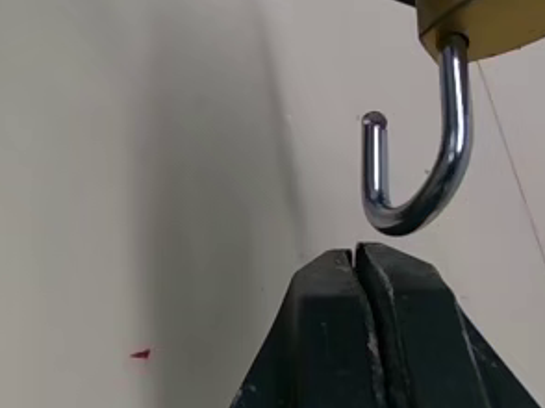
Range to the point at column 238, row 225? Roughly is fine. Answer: Along the camera's viewing axis, the point at column 238, row 225 is 289 mm out.
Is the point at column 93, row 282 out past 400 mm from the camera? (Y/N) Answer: N
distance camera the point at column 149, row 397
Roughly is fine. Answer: The photo places the point at column 149, row 397 at a depth of 229 mm.
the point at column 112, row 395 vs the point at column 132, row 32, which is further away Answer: Comparing the point at column 132, row 32 and the point at column 112, row 395, the more distant object is the point at column 132, row 32.
